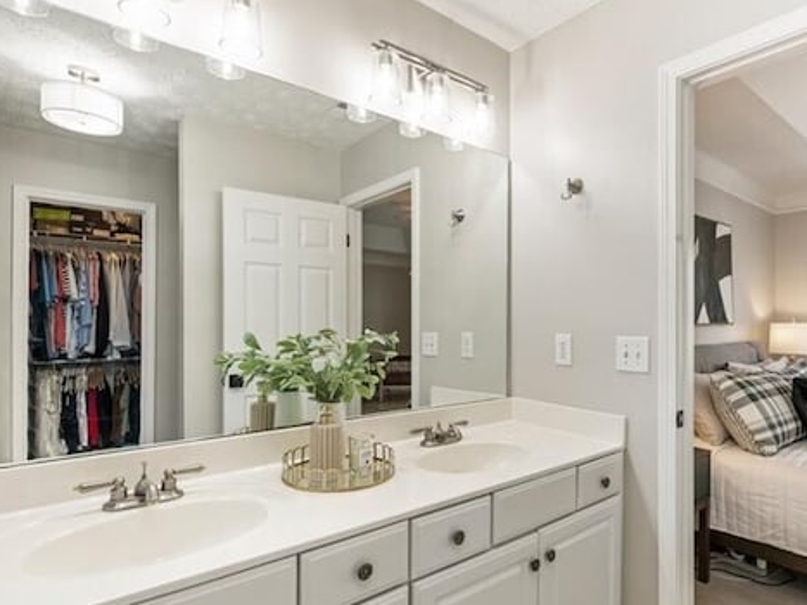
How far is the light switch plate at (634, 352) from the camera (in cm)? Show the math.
Edge pixels: (632, 335), (632, 373)
Physical size ≈ 13.0 cm
Size in the image = 373 − 335 = 38 px
Focal length ≈ 510 px
Depth = focal length × physical size / size in the image = 510 × 13.0 / 38 = 174.5 cm
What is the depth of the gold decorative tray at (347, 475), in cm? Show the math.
Edge pixels: (281, 471), (395, 464)
Physical size ≈ 30.8 cm
Size in the image = √((395 − 281)² + (471 − 464)²) = 114 px
Depth = focal length × physical size / size in the image = 510 × 30.8 / 114 = 137.8 cm
